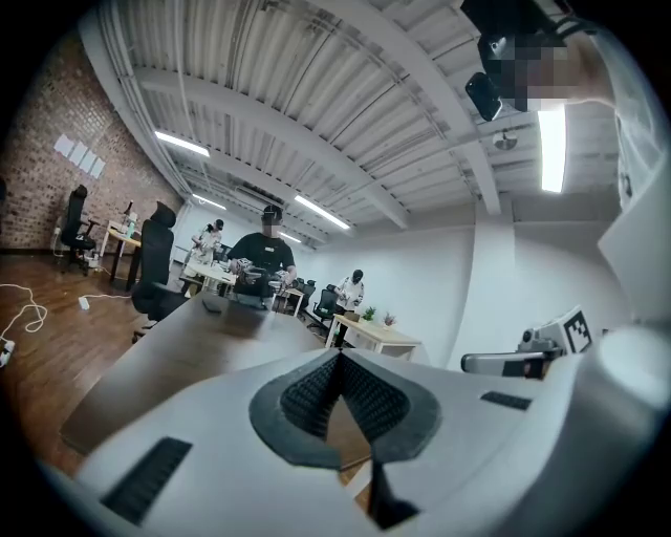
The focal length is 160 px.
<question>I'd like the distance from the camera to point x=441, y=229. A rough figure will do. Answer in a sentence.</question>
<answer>It's roughly 8ft from the lens.</answer>
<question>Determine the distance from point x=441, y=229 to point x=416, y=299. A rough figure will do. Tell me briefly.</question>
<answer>Roughly 4ft.</answer>
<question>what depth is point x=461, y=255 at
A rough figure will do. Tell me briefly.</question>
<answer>Looks like 7ft.</answer>
